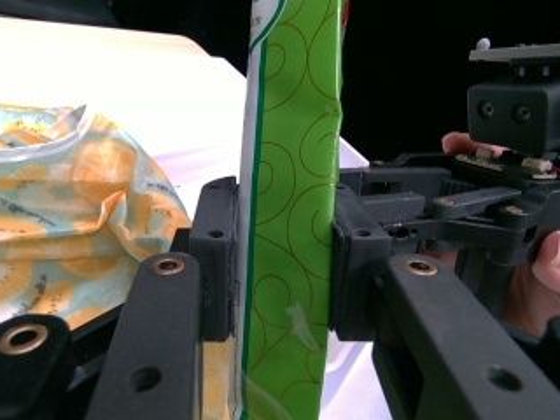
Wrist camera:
**Question:** I want to know how far point column 417, row 163 is from the camera. In m, please.
**Answer:** 0.219

**Question:** please estimate depth for point column 469, row 266
In m, please.
**Answer:** 0.186

**Question:** At what distance from the camera does the packet seen at column 294, row 175 appear (m)?
**Answer:** 0.086

**Question:** Depth to point column 490, row 111, please. In m, please.
**Answer:** 0.192

**Question:** Q: distance between point column 469, row 266 and the packet seen at column 294, row 175 (m)?
**Answer:** 0.136

**Question:** Does point column 16, row 266 sit beyond the 0.1 metres mark from the camera? Answer yes or no.
**Answer:** Yes.

**Question:** Of point column 223, row 128 and point column 415, row 398, which lies nearer to the camera?
**Answer:** point column 415, row 398

